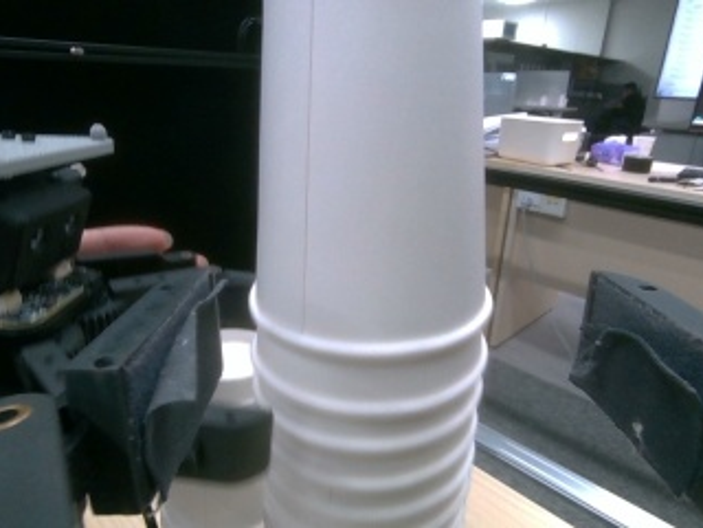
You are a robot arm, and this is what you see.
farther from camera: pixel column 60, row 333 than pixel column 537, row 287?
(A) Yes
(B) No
(B) No
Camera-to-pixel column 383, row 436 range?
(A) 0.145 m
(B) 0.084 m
(A) 0.145 m
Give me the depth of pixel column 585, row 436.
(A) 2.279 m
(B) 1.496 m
(B) 1.496 m
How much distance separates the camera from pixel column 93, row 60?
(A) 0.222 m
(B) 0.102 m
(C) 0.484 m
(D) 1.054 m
(D) 1.054 m
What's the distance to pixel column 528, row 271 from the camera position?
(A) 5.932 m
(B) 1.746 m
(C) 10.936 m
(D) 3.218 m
(B) 1.746 m
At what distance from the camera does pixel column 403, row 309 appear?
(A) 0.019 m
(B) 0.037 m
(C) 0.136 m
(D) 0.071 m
(C) 0.136 m
